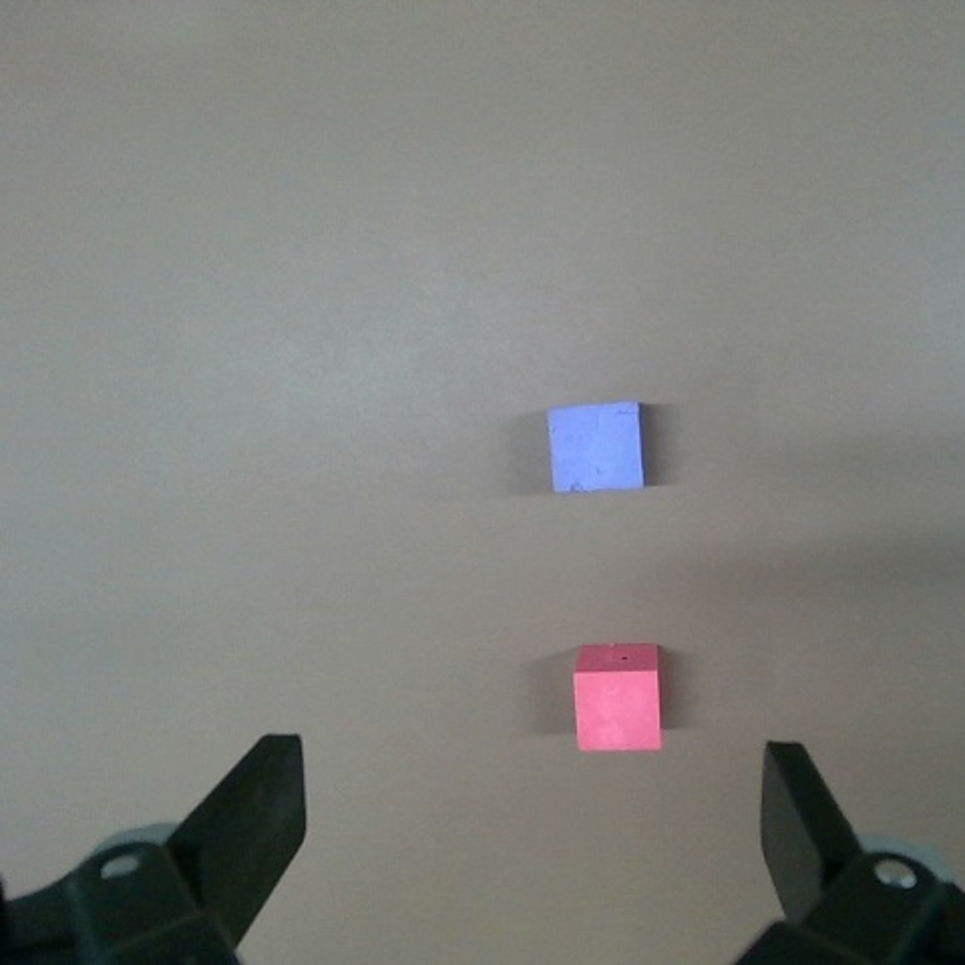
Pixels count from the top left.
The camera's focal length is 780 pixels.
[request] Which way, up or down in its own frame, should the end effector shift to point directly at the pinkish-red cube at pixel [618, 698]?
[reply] Down
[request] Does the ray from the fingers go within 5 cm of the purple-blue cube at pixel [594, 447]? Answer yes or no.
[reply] No
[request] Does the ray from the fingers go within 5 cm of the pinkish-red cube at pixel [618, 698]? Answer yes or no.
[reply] No
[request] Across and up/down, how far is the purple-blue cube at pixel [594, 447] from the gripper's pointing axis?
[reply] 1.7 cm right and 5.9 cm up
